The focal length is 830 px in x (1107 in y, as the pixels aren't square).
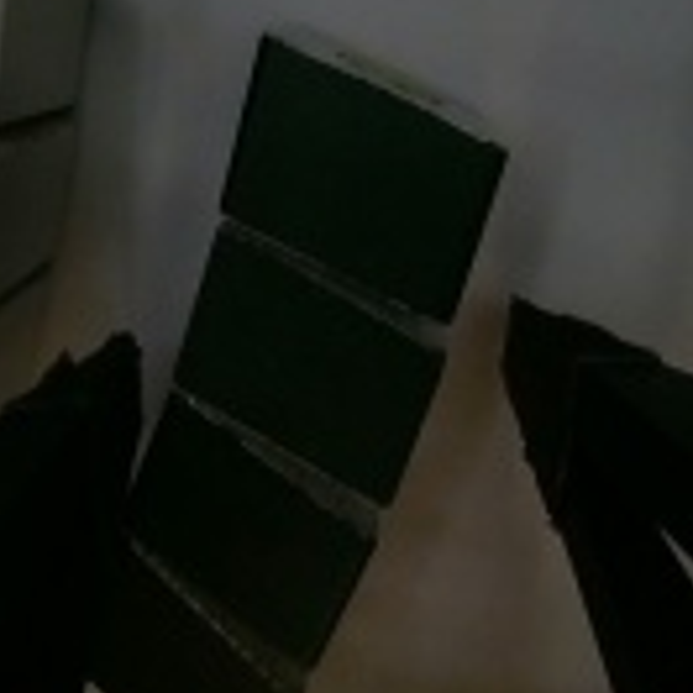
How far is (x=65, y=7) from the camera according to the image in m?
0.14

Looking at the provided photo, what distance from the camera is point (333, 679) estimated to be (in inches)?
6.79

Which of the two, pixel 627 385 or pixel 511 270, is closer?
pixel 627 385

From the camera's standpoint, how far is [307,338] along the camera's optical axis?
12.4 centimetres

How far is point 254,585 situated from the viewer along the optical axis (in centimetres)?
13.5

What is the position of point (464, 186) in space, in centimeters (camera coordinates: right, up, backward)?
(1.6, 1.7, -11.5)

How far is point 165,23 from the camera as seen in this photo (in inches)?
5.76

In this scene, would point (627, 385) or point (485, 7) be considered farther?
point (485, 7)

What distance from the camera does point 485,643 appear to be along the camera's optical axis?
0.17m

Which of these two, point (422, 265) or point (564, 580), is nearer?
point (422, 265)

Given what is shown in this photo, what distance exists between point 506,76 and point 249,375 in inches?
2.37

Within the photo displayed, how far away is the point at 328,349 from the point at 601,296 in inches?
2.20

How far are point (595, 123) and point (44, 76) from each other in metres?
0.10

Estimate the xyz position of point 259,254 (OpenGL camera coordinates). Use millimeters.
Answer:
(-13, 10, -123)

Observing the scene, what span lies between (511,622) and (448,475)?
2.6cm

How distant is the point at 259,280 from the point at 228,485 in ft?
0.08

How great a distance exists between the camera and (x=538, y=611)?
0.17 meters

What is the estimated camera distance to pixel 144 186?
0.15 m

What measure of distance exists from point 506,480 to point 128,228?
0.08m

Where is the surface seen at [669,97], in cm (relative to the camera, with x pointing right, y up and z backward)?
(5.5, 3.2, -14.3)

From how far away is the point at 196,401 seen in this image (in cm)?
12.8
